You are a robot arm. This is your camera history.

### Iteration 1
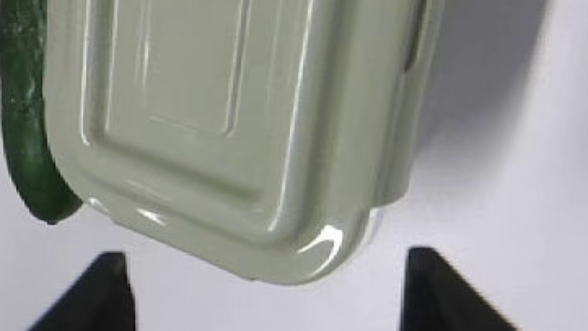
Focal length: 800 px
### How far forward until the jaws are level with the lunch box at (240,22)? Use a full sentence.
Looking down the gripper's axis, the fingertips are behind the lunch box at (240,22) by 7.7 cm.

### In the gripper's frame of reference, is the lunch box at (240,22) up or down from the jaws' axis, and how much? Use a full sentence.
In the end effector frame, the vertical misalignment between the approach axis and the lunch box at (240,22) is 2.2 cm up.


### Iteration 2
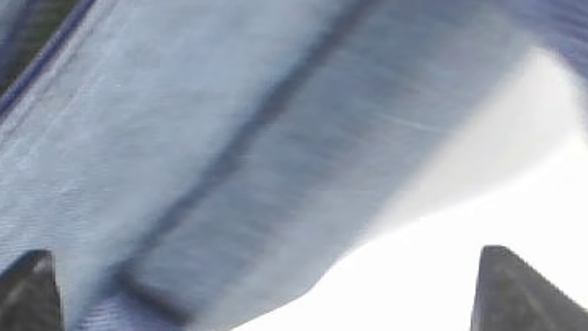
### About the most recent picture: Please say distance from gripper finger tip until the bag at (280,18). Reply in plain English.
Straight-line range from the fingertips to the bag at (280,18): 5.8 cm.

